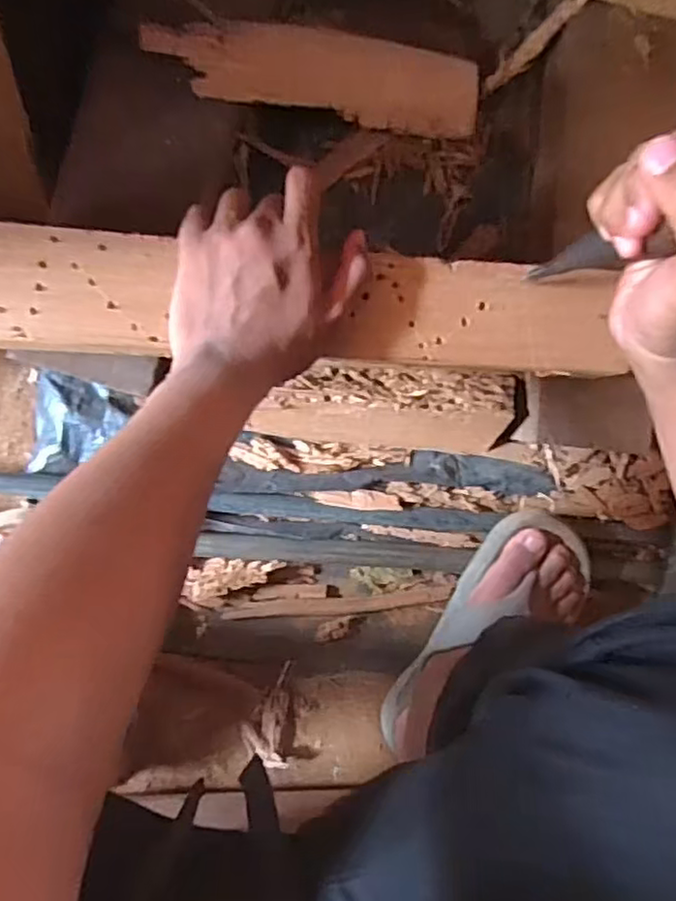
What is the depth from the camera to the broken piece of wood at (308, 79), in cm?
55.3
